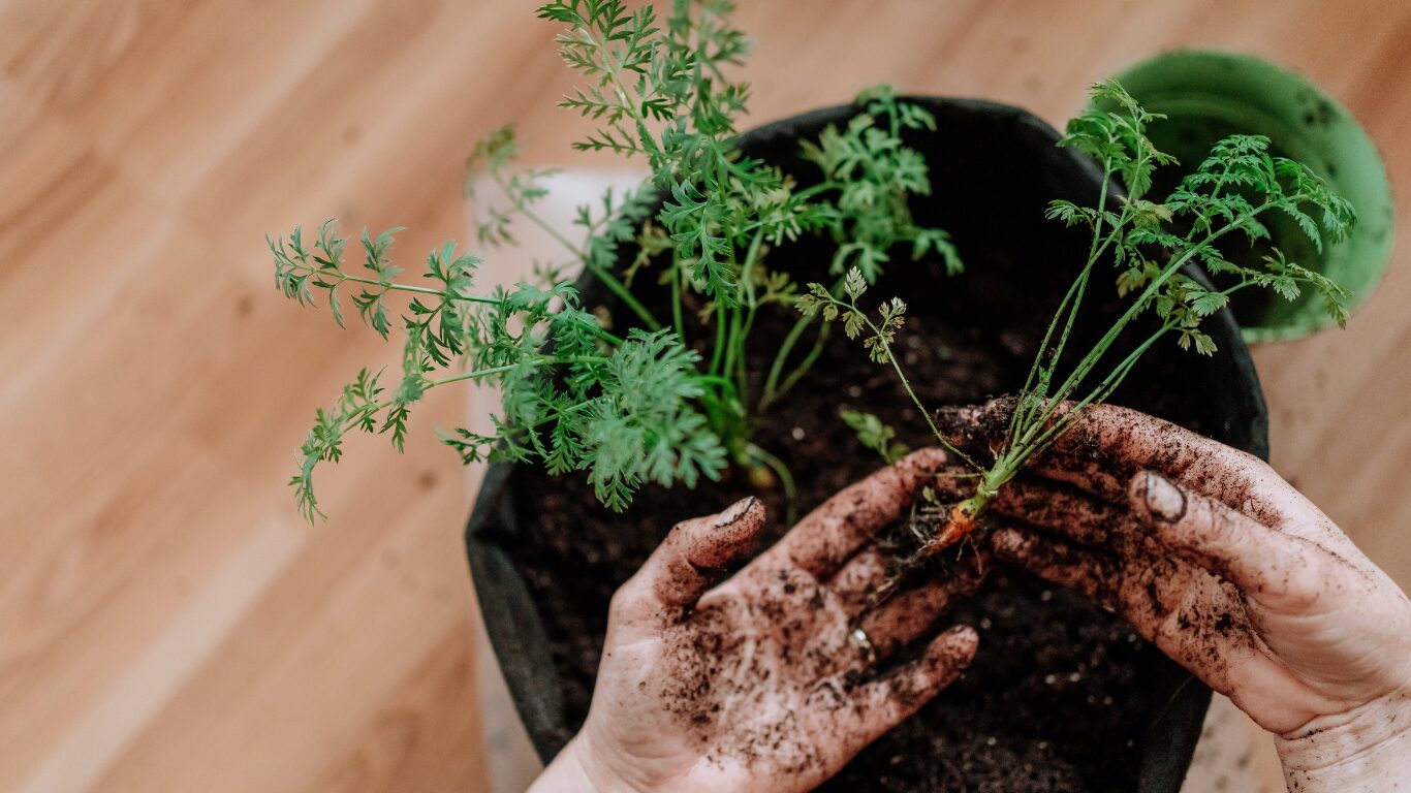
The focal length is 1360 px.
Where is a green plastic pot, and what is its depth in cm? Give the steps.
Location: (1294, 134)
Edges: (1187, 50), (1371, 292)
Size in pixels = √((1371 - 1187)² + (292 - 50)²) = 304 px
True size ≈ 13.1 cm
Depth = focal length · true size / size in pixels = 1360 · 13.1 / 304 = 58.6 cm
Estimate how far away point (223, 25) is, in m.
0.731
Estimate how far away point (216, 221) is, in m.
0.722
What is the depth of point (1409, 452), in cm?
61.4
